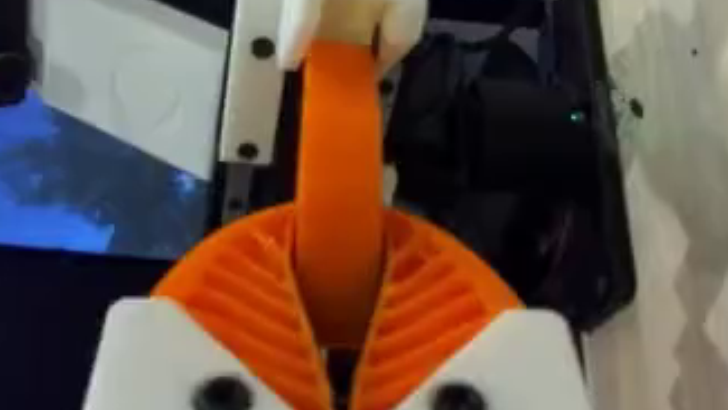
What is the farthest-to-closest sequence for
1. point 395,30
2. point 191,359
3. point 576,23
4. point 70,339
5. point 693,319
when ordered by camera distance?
point 70,339, point 576,23, point 693,319, point 395,30, point 191,359

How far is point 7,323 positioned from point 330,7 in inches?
62.16

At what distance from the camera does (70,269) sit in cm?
167.4

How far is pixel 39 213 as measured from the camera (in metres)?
2.427

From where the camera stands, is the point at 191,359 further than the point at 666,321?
No

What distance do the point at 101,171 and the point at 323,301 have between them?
8.104 ft

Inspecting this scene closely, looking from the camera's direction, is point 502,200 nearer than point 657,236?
No

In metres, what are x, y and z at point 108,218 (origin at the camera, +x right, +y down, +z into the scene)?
(-0.778, 0.040, 2.455)

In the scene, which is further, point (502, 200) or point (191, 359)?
point (502, 200)

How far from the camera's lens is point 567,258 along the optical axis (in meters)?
0.447

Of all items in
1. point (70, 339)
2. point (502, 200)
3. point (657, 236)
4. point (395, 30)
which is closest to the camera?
point (395, 30)

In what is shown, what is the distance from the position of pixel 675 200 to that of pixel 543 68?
16.3cm

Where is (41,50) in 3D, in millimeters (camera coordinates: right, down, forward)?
(-131, -63, 325)

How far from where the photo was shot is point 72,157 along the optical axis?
250.4cm

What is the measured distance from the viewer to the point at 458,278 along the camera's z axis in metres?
0.169

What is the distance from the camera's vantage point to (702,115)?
348 mm

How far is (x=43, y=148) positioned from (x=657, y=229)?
2.407 meters

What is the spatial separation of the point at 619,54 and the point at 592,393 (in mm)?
176

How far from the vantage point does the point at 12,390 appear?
5.079ft

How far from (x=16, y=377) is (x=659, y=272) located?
1464 millimetres

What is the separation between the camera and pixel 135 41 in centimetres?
30.6

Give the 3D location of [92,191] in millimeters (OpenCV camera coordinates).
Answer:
(-835, -42, 2478)

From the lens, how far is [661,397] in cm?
36.5
